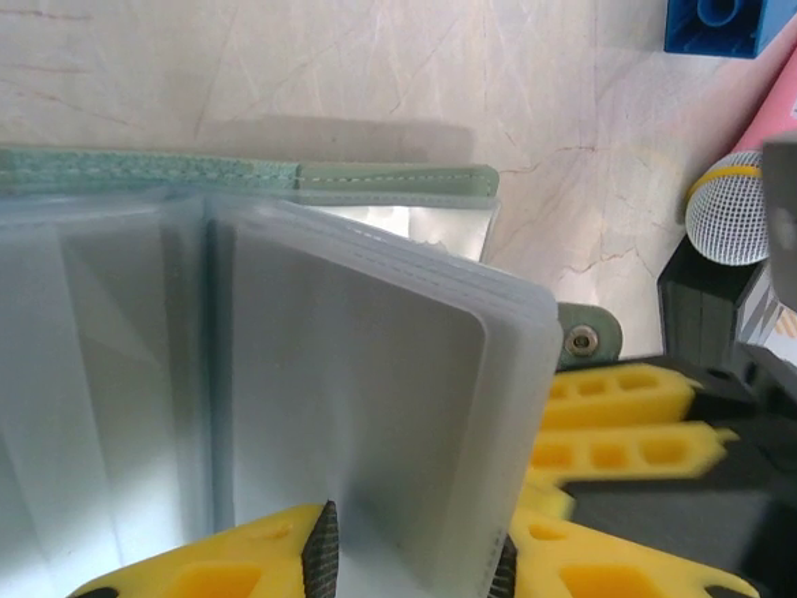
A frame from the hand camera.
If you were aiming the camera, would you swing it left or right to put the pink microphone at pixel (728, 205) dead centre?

right

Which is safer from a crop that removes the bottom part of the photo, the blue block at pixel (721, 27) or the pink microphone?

the blue block

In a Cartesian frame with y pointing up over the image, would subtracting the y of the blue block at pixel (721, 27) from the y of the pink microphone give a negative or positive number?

negative

